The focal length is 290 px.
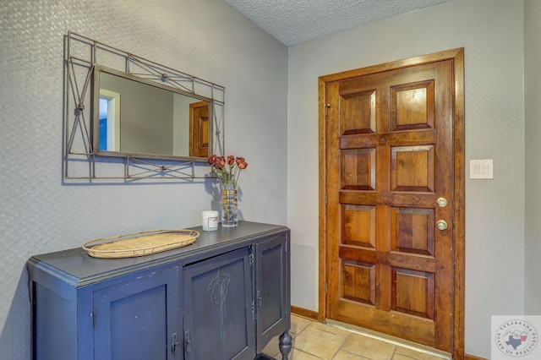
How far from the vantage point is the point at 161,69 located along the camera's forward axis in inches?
61.7

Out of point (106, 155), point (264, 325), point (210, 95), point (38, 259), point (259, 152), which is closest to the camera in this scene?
point (38, 259)

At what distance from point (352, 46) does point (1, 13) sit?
7.01 feet

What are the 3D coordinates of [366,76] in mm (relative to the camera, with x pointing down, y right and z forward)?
(-814, 754, 2244)

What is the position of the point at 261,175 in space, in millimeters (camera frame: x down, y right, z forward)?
(-38, -72, 2316)

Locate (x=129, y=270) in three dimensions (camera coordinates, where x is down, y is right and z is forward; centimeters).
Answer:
(31, -47, 96)

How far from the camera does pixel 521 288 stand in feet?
5.75

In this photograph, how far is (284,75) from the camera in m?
2.61

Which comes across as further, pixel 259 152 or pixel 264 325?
pixel 259 152

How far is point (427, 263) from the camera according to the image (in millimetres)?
2021

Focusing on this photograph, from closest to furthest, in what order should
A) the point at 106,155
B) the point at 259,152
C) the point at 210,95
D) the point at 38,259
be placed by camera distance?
the point at 38,259
the point at 106,155
the point at 210,95
the point at 259,152

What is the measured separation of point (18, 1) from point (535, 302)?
9.13 ft

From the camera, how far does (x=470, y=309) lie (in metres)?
1.88

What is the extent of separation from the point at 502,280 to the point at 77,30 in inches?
106

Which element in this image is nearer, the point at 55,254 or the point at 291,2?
the point at 55,254

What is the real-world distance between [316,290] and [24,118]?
2.27m

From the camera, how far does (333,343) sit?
212 cm

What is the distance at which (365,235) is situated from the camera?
2252mm

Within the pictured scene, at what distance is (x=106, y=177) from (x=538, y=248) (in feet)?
7.29

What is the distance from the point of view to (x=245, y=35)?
2.17 metres

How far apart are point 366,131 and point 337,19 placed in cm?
88

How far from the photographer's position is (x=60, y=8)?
1.18 m

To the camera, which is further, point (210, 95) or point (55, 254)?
point (210, 95)
